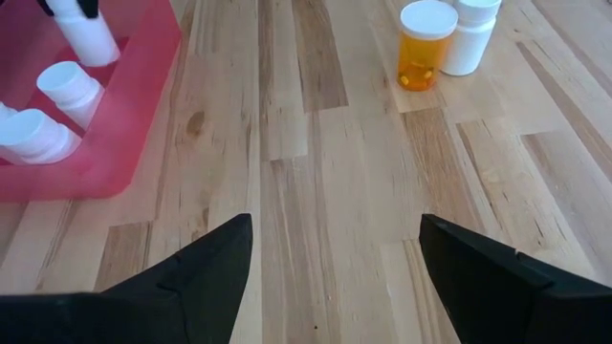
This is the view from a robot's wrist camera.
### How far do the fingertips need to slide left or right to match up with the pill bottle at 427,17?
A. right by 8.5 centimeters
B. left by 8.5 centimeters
A. right by 8.5 centimeters

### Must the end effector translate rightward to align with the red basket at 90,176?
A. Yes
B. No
B. No

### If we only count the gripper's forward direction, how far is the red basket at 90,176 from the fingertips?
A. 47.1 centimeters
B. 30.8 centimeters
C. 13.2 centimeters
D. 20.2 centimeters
C. 13.2 centimeters

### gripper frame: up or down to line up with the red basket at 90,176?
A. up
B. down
B. down

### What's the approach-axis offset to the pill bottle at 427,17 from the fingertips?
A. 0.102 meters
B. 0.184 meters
B. 0.184 meters

